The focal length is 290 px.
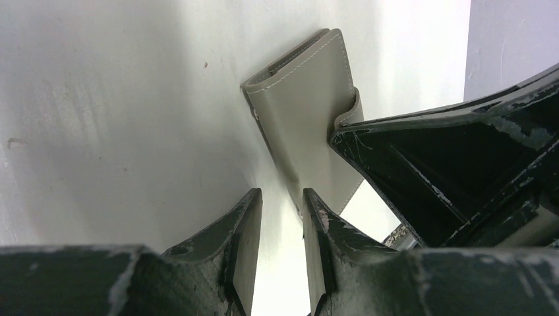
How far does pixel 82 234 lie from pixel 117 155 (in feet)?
0.095

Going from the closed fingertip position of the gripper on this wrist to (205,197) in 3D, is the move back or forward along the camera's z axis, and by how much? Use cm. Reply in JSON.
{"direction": "back", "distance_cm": 1.9}

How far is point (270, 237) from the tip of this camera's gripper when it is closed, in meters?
0.033

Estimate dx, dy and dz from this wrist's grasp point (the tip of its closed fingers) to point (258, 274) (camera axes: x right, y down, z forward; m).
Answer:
(-0.013, 0.048, 0.015)

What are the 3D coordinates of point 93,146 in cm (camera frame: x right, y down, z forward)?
(-6.4, -0.4, 9.6)

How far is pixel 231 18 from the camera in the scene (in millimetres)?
129

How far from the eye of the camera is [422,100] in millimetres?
323

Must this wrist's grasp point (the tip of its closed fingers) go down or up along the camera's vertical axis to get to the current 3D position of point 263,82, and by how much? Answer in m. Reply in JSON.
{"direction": "up", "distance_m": 0.055}

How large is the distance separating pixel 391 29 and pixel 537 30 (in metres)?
0.375

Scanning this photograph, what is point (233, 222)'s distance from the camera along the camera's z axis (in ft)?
0.314

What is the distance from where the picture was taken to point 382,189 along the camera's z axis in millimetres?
146

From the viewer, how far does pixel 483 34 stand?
49.1 centimetres

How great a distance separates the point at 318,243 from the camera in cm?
8.0

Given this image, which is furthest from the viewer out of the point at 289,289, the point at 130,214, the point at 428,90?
the point at 428,90

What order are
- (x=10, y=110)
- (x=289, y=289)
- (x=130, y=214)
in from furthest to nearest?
(x=289, y=289) → (x=130, y=214) → (x=10, y=110)

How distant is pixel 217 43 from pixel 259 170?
0.066 metres

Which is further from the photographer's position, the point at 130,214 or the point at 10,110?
the point at 130,214

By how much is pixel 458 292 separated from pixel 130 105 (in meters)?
0.109

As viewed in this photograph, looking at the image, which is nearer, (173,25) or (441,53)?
(173,25)

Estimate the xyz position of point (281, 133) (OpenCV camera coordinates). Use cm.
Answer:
(-0.1, -1.3, 14.7)

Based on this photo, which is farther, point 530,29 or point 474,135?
point 530,29

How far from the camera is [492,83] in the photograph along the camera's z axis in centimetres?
50.4

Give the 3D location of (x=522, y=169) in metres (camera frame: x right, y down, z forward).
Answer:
(0.082, 0.004, 0.097)

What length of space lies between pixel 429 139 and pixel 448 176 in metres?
0.018

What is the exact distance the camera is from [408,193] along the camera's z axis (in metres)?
0.137

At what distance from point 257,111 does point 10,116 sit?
0.293 ft

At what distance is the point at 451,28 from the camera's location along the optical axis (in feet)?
1.230
